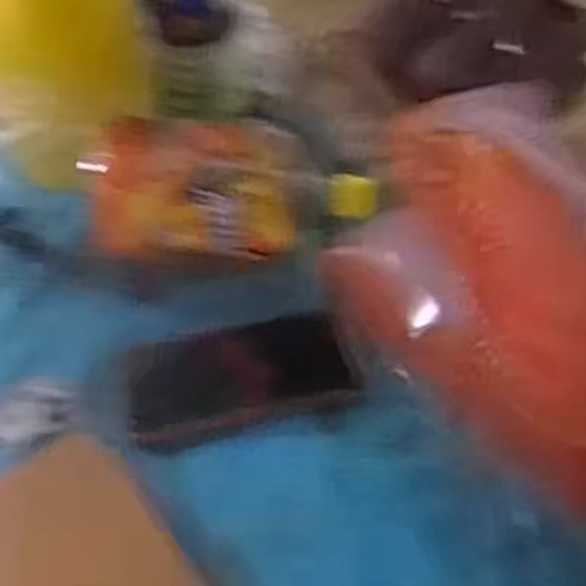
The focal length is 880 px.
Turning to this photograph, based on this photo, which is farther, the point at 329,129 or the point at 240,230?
the point at 329,129

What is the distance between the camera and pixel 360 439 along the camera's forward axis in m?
0.567

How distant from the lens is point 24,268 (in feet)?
2.151

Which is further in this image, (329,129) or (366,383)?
(329,129)

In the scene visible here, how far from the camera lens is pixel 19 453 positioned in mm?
543

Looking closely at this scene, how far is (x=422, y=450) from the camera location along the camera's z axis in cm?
55.9

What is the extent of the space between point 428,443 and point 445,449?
1.1cm

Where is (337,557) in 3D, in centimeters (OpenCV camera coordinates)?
(2.6, 15.6, 52.7)

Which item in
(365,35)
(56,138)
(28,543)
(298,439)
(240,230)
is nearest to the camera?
(28,543)

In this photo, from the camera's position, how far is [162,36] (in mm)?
697

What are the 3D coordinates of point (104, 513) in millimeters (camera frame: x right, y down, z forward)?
(-113, 132, 521)

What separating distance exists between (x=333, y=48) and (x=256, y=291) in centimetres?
27.2

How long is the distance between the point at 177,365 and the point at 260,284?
13.3cm

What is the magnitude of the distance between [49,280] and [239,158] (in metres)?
0.176

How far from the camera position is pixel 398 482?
550mm

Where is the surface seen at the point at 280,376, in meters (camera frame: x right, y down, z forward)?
(-0.009, 0.054, 0.577)

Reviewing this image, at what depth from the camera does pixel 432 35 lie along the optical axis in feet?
2.508

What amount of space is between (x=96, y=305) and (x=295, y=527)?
22.2 centimetres

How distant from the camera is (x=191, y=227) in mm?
616

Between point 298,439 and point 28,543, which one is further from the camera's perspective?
point 298,439

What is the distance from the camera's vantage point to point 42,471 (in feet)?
1.748

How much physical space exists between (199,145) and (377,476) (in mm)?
247

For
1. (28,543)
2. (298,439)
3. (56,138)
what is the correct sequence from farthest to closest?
(56,138)
(298,439)
(28,543)
